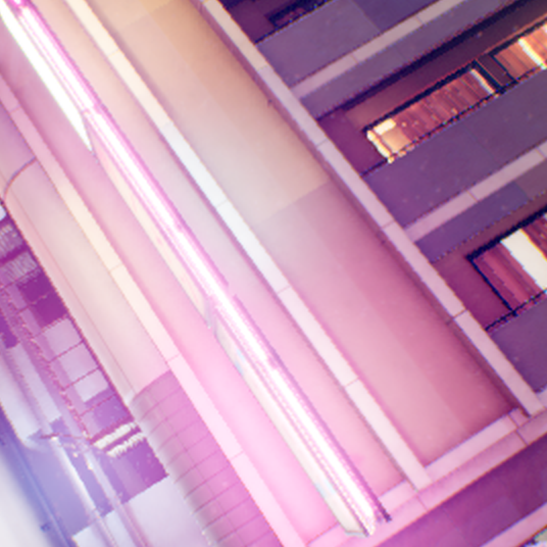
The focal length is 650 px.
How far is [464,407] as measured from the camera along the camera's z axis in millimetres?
10109

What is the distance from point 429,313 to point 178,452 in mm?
4445

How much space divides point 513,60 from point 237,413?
929cm

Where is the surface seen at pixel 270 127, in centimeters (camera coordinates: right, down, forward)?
(-14, -244, 1169)

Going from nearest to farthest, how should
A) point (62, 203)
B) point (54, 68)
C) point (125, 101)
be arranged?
point (54, 68) < point (62, 203) < point (125, 101)

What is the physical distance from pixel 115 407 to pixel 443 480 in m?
10.7

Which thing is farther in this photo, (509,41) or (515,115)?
(509,41)

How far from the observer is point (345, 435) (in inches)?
387

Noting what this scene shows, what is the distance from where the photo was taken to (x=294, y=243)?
10911 millimetres

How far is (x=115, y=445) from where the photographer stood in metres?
12.0

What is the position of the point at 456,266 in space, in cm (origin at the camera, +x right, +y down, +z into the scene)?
(311, -5, 1220)

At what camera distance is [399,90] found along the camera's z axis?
13.5 metres

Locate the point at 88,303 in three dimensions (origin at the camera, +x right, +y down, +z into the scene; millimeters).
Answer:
(-3069, 507, 10448)

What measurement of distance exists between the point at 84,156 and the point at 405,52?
579 cm

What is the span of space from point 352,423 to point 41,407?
8.05 meters

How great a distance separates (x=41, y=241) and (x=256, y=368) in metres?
4.88

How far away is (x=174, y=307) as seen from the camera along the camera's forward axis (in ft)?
34.0

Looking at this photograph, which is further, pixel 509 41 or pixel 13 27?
pixel 509 41

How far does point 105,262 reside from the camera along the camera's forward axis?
33.6 feet

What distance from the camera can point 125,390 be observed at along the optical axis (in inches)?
402

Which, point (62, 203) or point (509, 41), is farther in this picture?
point (509, 41)

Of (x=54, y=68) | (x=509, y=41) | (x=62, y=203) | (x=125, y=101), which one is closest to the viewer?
(x=54, y=68)

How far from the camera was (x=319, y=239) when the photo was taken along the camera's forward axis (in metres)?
11.0
